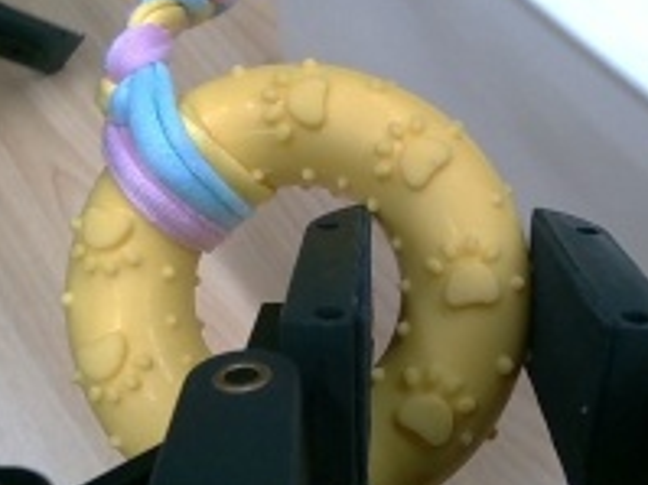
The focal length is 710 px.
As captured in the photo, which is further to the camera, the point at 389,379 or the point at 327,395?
the point at 389,379

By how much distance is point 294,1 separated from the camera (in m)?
0.277

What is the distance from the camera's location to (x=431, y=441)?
8.9 cm

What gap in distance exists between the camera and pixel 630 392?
0.226 ft

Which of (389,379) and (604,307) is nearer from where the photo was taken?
(604,307)

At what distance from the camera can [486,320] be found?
0.090 metres

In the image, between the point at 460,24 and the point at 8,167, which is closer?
the point at 460,24

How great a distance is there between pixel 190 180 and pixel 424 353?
0.038 meters

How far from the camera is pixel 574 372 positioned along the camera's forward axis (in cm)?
7.6

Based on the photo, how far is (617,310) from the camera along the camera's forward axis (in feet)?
0.228

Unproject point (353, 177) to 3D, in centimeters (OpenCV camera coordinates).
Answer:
(0.4, -0.9, 9.4)

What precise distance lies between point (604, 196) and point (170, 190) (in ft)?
0.432

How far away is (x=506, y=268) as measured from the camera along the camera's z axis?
0.297 feet

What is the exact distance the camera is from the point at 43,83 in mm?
337

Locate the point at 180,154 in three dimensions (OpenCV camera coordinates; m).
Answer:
(-0.019, -0.012, 0.096)

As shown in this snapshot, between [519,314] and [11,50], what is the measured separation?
0.289 meters

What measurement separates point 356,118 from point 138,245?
0.034 m

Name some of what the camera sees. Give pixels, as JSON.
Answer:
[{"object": "ring toy", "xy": [464, 284]}]
